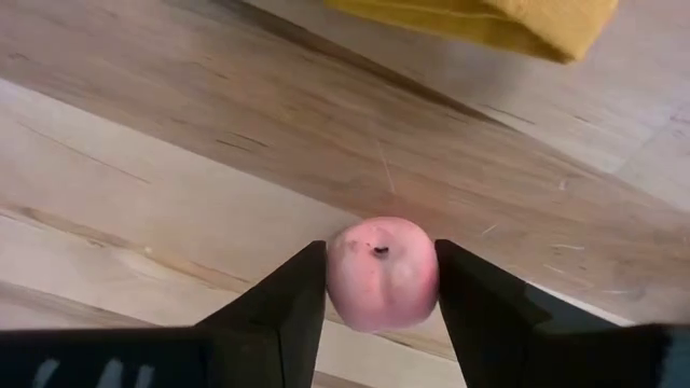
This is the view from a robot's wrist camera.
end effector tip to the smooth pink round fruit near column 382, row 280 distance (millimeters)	20
